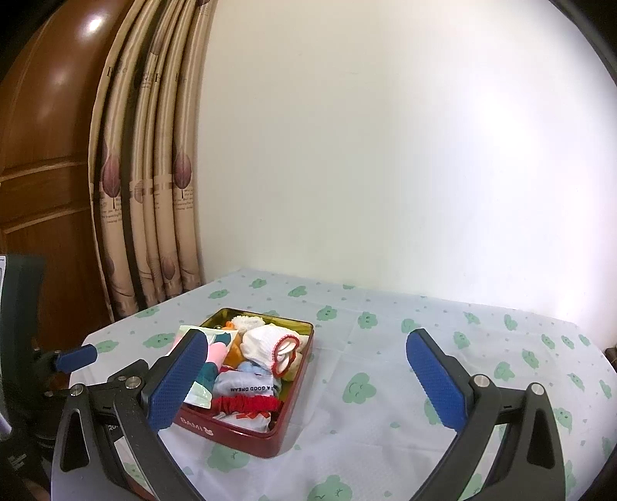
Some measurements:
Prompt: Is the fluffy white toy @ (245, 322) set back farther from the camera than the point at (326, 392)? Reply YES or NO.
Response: YES

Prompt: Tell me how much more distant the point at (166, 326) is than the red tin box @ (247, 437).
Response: 231 mm

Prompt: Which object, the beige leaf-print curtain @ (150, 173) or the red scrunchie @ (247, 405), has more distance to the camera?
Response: The beige leaf-print curtain

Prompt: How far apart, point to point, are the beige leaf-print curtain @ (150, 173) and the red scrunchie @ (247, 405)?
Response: 818 mm

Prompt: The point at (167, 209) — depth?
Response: 753 mm

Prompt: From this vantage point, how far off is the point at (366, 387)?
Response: 304 mm

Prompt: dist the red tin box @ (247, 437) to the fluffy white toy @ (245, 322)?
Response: 216 mm

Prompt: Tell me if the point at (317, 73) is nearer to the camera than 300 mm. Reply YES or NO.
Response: NO

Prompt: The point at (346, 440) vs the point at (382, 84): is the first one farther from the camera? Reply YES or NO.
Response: NO

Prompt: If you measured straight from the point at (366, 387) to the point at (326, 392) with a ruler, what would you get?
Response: 60 mm

